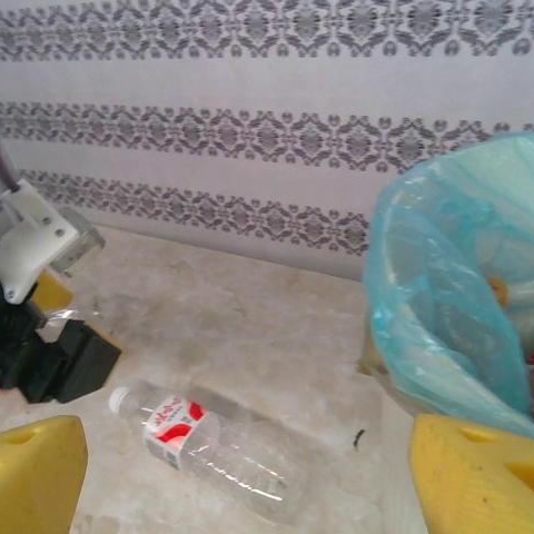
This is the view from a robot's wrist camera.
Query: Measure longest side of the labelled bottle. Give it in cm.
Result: 22.7 centimetres.
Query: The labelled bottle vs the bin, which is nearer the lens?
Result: The bin.
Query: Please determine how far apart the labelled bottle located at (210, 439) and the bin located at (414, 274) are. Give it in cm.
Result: 29.8 centimetres.
